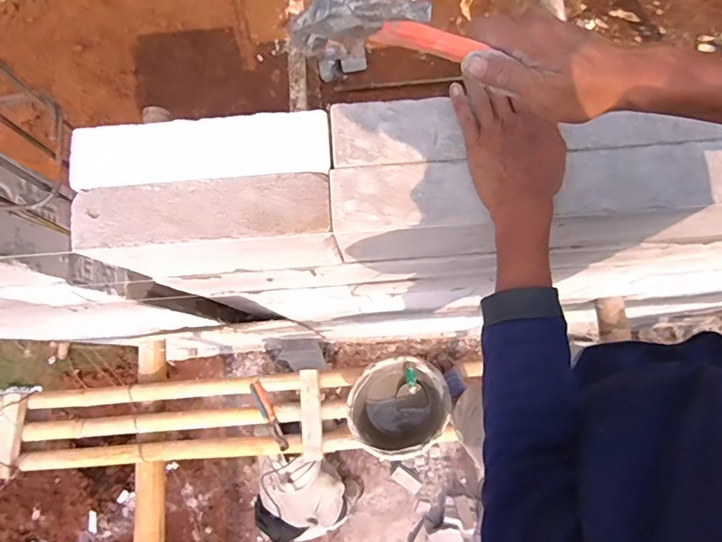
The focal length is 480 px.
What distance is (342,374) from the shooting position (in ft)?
4.88

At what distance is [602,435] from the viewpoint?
13.89 inches

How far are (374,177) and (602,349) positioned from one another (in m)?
0.35

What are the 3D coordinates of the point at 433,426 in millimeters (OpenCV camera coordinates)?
(216, 461, 1407)

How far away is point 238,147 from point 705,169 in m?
0.52

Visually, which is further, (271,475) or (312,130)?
(271,475)

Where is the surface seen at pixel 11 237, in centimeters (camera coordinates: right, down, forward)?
(-44.8, -4.3, 61.1)

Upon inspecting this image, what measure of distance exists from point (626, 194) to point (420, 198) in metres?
0.23

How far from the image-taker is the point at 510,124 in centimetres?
51.2

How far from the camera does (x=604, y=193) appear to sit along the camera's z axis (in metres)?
0.53

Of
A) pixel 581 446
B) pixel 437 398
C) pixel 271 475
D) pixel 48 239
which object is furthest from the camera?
pixel 271 475

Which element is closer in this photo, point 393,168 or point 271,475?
point 393,168

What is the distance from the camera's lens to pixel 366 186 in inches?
21.00

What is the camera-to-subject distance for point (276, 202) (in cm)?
53.7

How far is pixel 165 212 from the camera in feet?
1.77

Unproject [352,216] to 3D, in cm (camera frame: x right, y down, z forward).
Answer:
(-1.0, -6.0, 53.0)

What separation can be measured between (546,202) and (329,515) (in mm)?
1870

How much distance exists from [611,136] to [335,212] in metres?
0.32

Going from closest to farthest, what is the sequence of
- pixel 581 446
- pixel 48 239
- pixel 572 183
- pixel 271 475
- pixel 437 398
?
1. pixel 581 446
2. pixel 572 183
3. pixel 48 239
4. pixel 437 398
5. pixel 271 475

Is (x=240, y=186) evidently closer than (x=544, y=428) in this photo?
No

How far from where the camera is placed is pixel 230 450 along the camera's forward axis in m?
1.46

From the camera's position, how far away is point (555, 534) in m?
0.28

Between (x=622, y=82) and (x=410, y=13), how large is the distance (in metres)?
0.19
